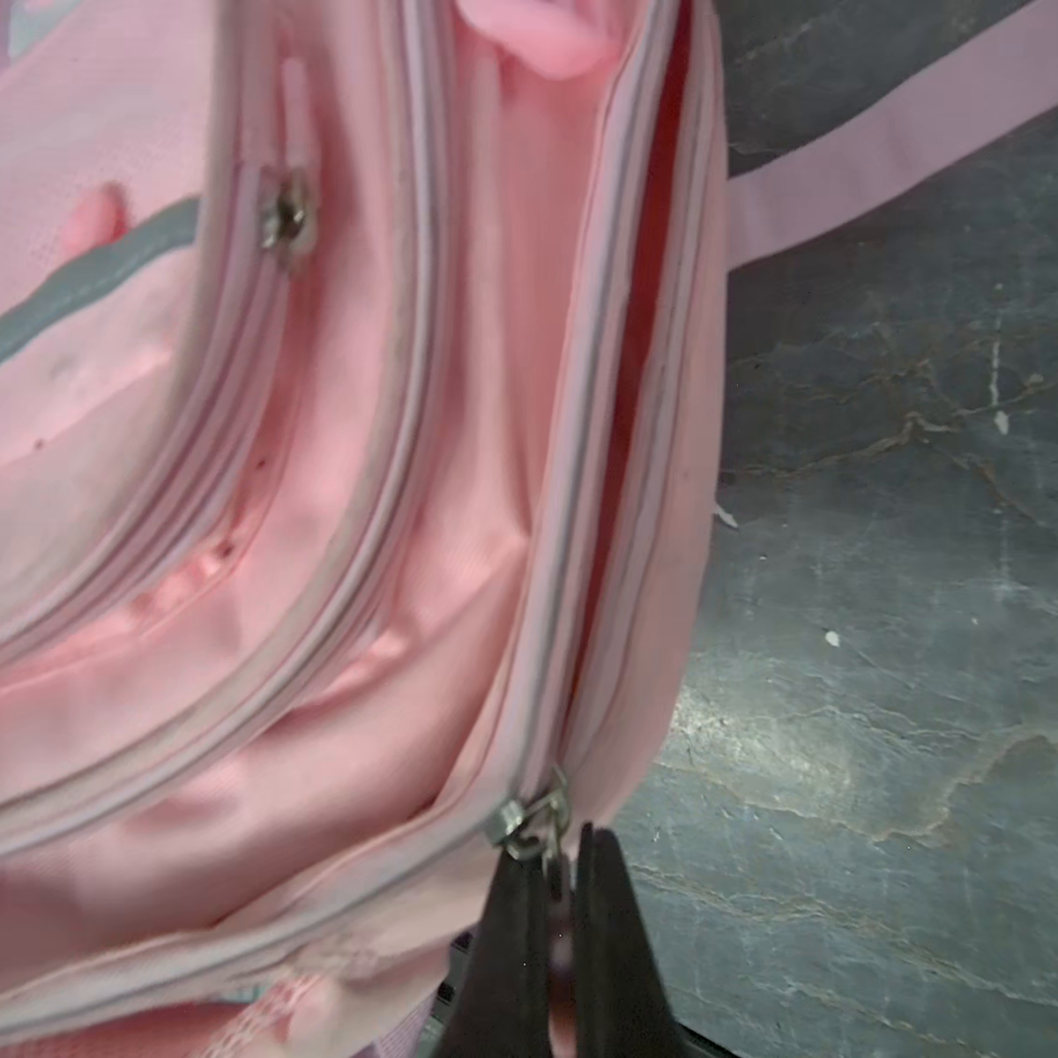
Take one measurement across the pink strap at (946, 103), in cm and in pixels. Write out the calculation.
Actual size: about 2.6 cm
Edges: (928, 68), (972, 152)
Size in pixels = sqrt((972 - 928)^2 + (152 - 68)^2) = 95 px
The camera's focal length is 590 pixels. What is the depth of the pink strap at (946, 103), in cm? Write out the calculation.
Distance = focal length * actual size / size in pixels = 590 * 2.6 / 95 = 16.1 cm
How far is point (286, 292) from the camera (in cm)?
8.3
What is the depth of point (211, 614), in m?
0.085
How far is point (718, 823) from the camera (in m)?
0.218
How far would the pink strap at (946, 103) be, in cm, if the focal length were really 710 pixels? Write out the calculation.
Distance = focal length * actual size / size in pixels = 710 * 2.6 / 95 = 19.4 cm
